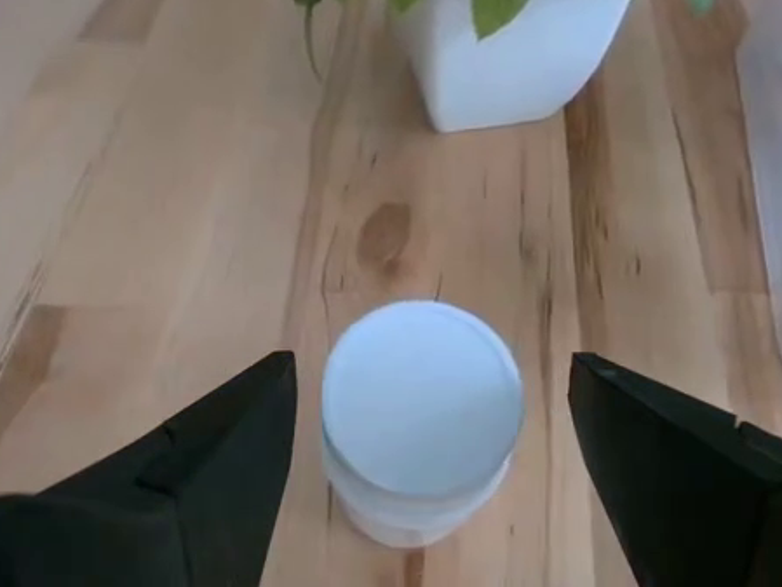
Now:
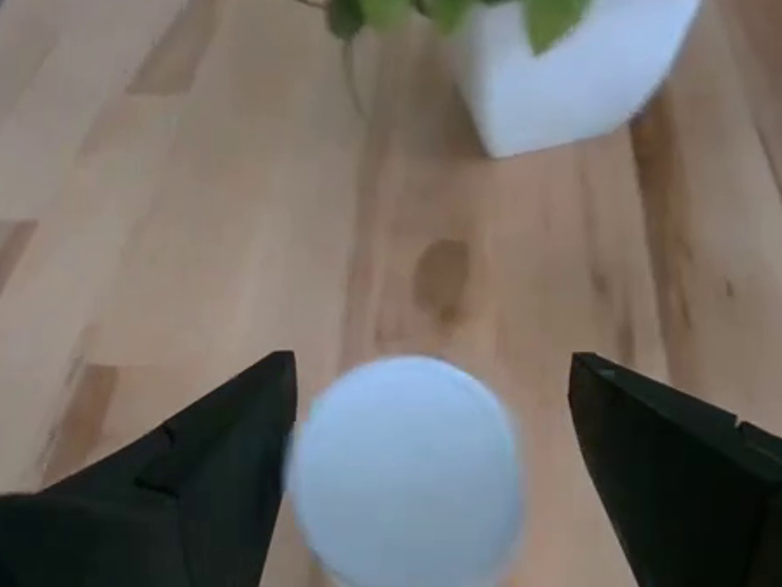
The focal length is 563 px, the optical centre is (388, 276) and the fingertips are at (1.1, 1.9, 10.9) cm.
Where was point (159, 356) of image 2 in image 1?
[110, 298]
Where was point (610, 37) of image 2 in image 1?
[547, 29]
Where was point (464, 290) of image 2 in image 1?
[406, 249]
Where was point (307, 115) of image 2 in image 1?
[264, 77]
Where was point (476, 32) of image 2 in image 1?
[429, 12]
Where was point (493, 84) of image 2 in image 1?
[442, 63]
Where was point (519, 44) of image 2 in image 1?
[467, 27]
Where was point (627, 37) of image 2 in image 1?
[563, 31]
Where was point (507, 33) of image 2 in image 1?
[457, 16]
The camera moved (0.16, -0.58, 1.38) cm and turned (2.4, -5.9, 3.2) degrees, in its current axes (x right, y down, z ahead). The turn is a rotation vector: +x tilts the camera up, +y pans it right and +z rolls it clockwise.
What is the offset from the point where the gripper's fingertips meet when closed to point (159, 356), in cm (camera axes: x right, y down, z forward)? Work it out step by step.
In image 1: (110, 298)
Lens distortion: small
Corrected for the turn = (110, 298) rotated by (-2.4, 5.9, -3.2) degrees = (180, 334)
Shift in y = 334 - 356 = -22 px
Pixels from centre = 334 - 276 = 58 px
Depth = (focal length * move down - pixels from centre * move ahead) / shift = (563 * (-0.58) - 58 * 1.38) / (-22) = (-326.54 - 80.04) / (-22) = -406.58 / (-22) = 18.5 cm
Right of the camera = (x - centre x) * depth / focal length = (159 - 388) * 18.5 / 563 = -7.5 cm
Down from the camera = (y - centre y) * depth / focal length = (356 - 276) * 18.5 / 563 = 2.6 cm
Offset = (right, down, depth) - fingertips = (-7.5, 2.6, 18.5) - (1.1, 1.9, 10.9) = (-8.6, 0.7, 7.6) cm
Between the fingers? no
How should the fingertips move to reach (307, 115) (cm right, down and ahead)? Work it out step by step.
In image 1: (264, 77)
Lens distortion: small
Corrected for the turn = (264, 77) rotated by (-2.4, 5.9, -3.2) degrees = (315, 112)
Shift in x = 315 - 307 = 8 px, too small to triangulate
Estimated depth ≈ 24.3 cm
Right of the camera = (x - centre x) * depth / focal length = (307 - 388) * 24.3 / 563 = -3.5 cm
Down from the camera = (y - centre y) * depth / focal length = (115 - 276) * 24.3 / 563 = -6.9 cm
Offset = (right, down, depth) - fingertips = (-3.5, -6.9, 24.3) - (1.1, 1.9, 10.9) = (-4.6, -8.8, 13.4) cm
Between the fingers? no
